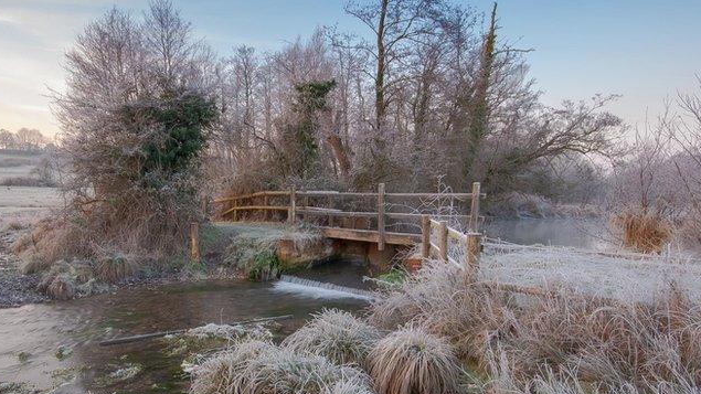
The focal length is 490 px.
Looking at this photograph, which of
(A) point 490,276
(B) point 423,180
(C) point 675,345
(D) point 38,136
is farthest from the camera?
(D) point 38,136

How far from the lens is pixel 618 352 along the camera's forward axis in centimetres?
454

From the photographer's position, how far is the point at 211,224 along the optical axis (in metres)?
13.3

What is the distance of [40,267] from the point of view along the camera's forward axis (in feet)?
32.3

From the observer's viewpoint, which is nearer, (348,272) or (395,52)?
(348,272)

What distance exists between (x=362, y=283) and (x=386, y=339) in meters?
5.91

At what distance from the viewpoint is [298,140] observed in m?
16.4

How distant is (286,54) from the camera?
20572 mm

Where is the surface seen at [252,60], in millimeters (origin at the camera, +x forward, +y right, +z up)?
(22101, -4510, 6155)

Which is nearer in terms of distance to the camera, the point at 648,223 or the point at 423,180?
the point at 648,223

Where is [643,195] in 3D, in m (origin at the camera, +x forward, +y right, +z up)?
(10.55, 5.80, -0.02)

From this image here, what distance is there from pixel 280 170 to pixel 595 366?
13.1 meters

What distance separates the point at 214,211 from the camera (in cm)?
1711

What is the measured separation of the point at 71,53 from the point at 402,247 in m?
12.2

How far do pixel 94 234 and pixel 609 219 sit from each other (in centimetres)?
1166

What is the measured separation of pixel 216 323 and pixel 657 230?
8592 mm

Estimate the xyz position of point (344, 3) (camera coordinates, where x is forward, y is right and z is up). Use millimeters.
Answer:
(16557, -263, 6306)

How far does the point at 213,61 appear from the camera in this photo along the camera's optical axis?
22641 millimetres

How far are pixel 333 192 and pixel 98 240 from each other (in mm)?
5881

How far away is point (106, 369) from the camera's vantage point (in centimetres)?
561

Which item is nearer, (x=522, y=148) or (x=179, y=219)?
(x=179, y=219)

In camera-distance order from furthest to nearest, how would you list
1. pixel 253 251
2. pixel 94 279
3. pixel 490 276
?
pixel 253 251 > pixel 94 279 > pixel 490 276

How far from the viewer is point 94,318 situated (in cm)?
774
